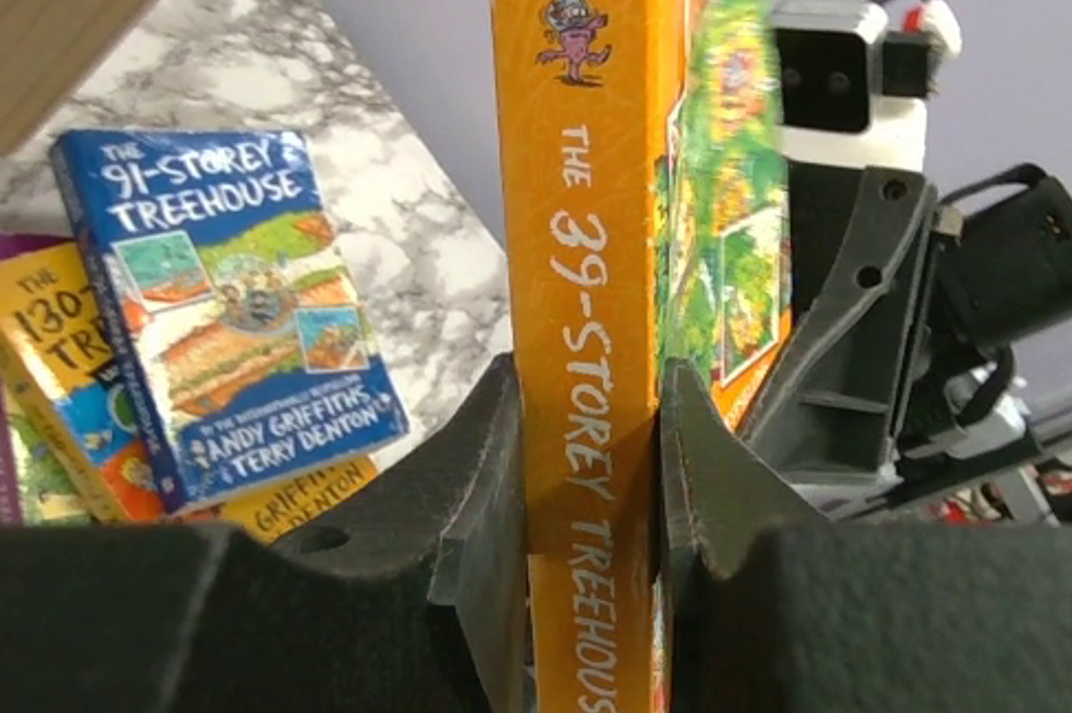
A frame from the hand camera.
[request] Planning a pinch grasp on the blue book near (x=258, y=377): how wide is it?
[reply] about 13 cm
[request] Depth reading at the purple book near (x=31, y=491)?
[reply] about 38 cm
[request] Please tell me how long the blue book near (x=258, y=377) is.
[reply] about 20 cm
